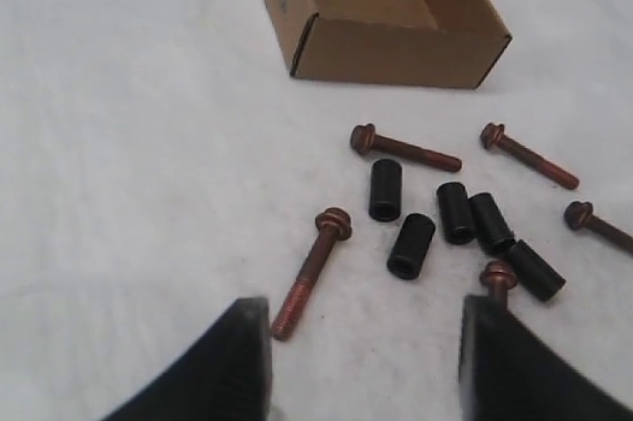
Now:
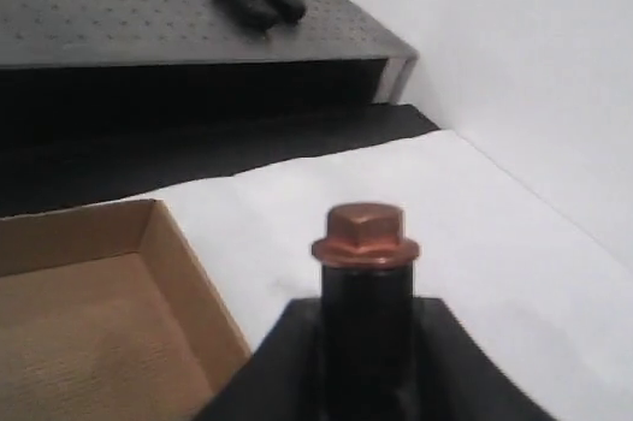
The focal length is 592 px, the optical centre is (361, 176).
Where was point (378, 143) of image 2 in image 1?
out of view
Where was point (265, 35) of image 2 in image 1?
out of view
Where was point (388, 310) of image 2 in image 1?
moved
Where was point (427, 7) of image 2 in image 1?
out of view
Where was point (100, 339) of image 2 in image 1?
[384, 8]
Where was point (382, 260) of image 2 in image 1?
moved
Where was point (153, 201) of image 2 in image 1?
out of view
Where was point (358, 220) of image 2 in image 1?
moved
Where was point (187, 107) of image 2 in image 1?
out of view
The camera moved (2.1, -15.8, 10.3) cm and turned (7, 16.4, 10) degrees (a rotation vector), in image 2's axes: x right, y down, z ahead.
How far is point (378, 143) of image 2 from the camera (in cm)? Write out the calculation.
Match in image 1: out of view, so can't triangulate
Estimated depth ≈ 68.5 cm
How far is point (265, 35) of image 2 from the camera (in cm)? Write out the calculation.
Match in image 1: out of view, so can't triangulate
Estimated depth ≈ 63.9 cm
